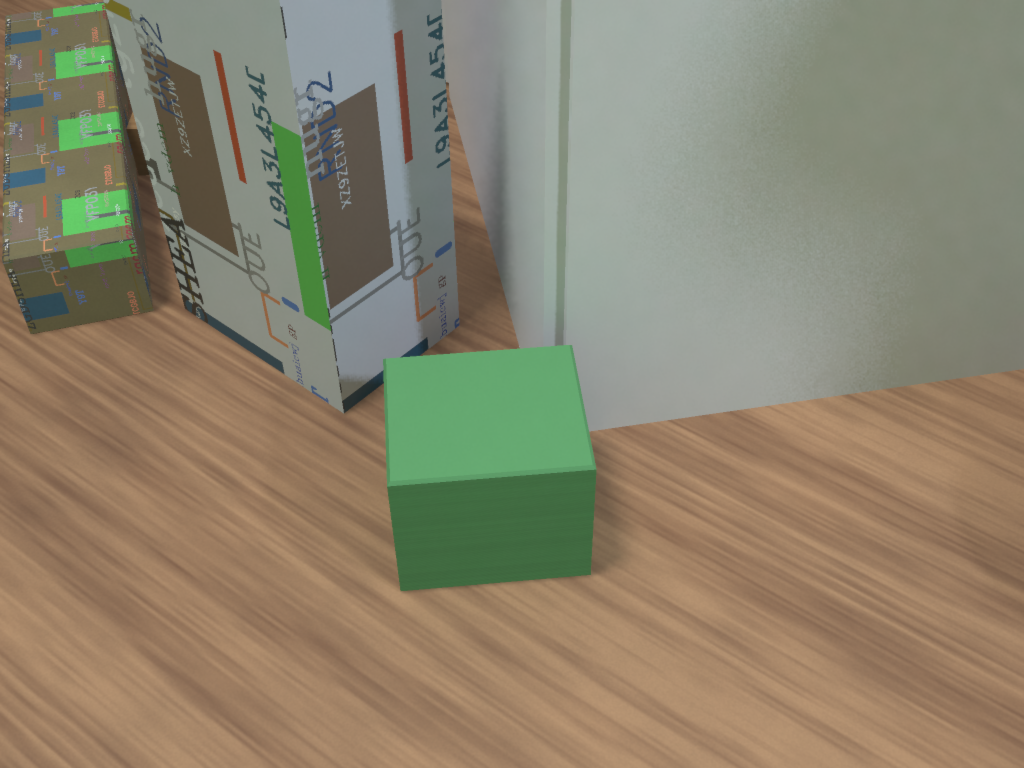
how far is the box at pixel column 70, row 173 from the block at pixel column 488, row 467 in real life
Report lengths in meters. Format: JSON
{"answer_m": 0.235}

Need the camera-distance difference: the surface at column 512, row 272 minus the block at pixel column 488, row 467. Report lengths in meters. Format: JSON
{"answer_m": 0.102}

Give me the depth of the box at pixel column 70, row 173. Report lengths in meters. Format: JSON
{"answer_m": 0.471}

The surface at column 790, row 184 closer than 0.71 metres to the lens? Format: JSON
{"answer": true}

